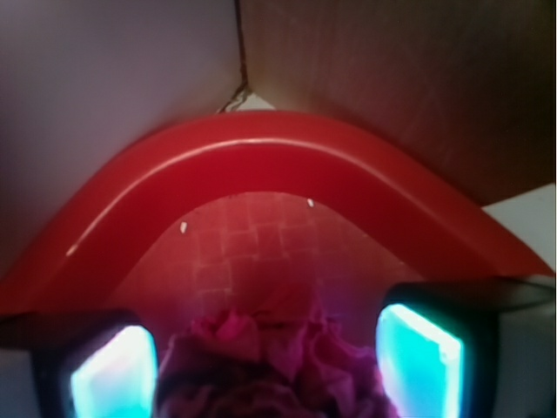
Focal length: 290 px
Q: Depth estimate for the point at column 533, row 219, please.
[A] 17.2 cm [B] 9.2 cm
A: [B]
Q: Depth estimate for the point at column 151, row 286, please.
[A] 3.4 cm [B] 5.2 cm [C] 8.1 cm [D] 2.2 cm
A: [C]
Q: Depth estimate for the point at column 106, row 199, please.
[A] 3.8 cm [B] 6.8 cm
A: [B]
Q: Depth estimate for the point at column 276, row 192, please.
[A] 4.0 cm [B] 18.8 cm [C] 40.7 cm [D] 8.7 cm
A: [D]
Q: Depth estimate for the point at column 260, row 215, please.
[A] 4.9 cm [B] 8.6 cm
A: [B]
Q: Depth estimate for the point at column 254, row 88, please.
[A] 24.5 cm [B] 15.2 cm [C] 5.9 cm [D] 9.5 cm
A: [D]
